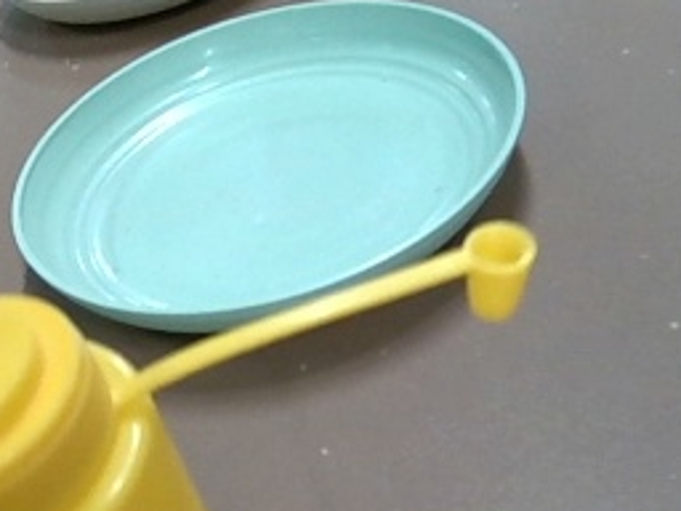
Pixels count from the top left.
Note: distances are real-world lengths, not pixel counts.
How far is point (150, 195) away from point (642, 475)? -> About 9.0 in.
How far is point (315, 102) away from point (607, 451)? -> About 8.4 in.
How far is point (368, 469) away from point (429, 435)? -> About 0.8 in.
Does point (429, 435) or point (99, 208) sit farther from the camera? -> Farther: point (99, 208)
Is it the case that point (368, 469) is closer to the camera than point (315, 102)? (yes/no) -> Yes.
